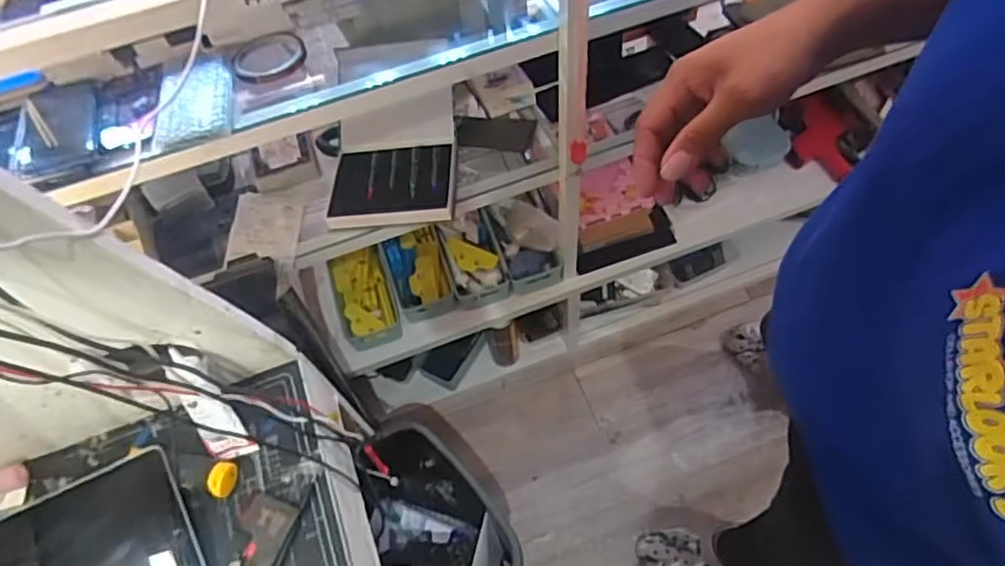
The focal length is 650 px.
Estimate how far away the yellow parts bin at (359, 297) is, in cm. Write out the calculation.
Opposite edges: (350, 252), (378, 344)
Actual span ~ 18.1 cm
Span in the image = sqrt((378 - 350)**2 + (344 - 252)**2) = 96 px
Distance from the camera = focal length * actual span / span in the image = 650 * 18.1 / 96 = 122.6 cm
